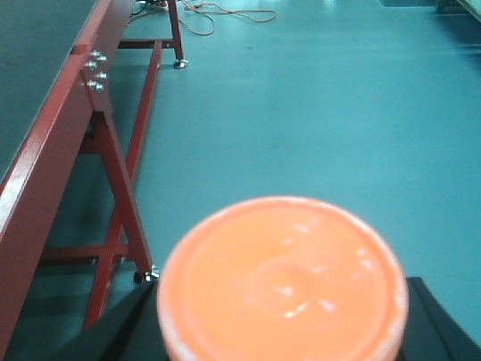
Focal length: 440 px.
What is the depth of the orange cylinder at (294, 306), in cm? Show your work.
True size ~ 5.1 cm
Edges: (157, 306), (407, 306)
Size in the image = 407 - 157 = 250 px
Depth = focal length * true size / size in the image = 440 * 5.1 / 250 = 9.0 cm
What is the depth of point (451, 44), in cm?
256.5
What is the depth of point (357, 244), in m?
0.102
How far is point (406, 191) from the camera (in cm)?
167.3
